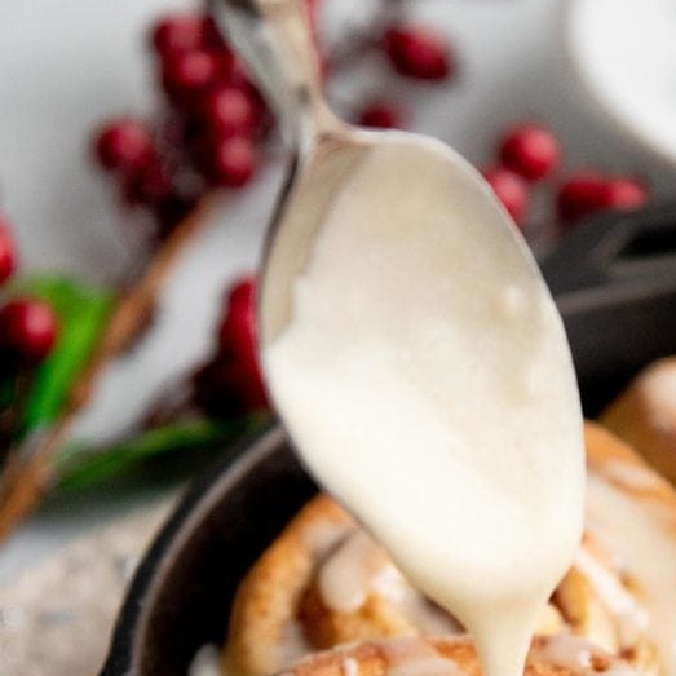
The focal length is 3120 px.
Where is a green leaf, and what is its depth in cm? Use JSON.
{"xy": [146, 450], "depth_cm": 62.1}
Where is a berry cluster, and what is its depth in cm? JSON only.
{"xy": [226, 96], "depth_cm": 70.7}
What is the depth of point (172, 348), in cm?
68.1
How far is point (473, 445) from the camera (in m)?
0.469
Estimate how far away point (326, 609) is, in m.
0.521
